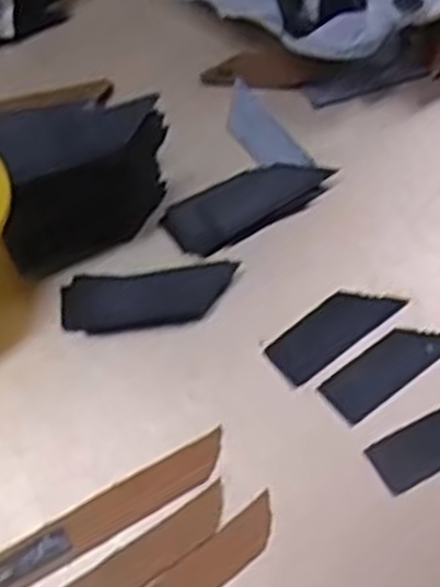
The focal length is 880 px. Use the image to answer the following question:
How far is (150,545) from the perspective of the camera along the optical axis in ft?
1.09

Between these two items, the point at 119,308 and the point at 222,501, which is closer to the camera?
the point at 222,501

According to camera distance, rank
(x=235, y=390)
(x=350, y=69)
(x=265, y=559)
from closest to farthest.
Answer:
1. (x=265, y=559)
2. (x=235, y=390)
3. (x=350, y=69)

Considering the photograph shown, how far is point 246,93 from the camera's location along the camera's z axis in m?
0.45

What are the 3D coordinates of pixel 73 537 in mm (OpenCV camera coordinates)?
(-55, 92, 331)

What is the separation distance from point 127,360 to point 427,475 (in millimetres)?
133

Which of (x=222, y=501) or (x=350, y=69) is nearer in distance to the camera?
(x=222, y=501)

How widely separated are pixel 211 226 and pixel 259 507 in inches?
5.23

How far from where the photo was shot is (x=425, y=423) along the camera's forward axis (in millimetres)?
360

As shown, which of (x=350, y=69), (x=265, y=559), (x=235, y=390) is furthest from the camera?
(x=350, y=69)

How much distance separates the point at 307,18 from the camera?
459 millimetres

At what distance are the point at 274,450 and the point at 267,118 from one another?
0.17 m

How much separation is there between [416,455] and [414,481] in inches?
0.44

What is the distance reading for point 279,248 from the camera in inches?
15.59

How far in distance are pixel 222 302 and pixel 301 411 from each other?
0.200 ft

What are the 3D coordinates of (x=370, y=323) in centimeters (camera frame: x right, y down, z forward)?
(6.6, 1.3, 38.3)

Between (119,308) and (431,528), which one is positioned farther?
(119,308)

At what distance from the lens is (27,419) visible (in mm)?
355

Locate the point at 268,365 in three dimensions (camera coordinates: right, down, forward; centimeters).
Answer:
(2.1, 3.1, 37.2)

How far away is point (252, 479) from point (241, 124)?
0.18m

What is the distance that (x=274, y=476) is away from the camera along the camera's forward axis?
1.132 ft

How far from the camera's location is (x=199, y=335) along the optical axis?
37.8 cm

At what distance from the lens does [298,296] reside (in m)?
0.39
